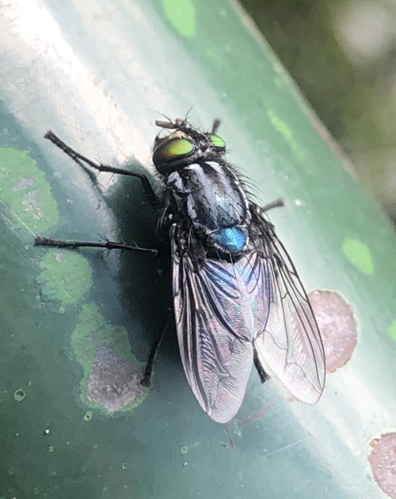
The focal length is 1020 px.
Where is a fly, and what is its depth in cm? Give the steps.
Location: (222, 275)
Opposite edges: (156, 123), (308, 403)
Size in pixels = √((308 − 156)² + (403 − 123)²) = 319 px
Physical size ≈ 1.2 cm
Distance = focal length × physical size / size in pixels = 1020 × 1.2 / 319 = 3.8 cm
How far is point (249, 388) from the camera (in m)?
0.036
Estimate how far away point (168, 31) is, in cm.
3.8
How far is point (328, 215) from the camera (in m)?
0.041
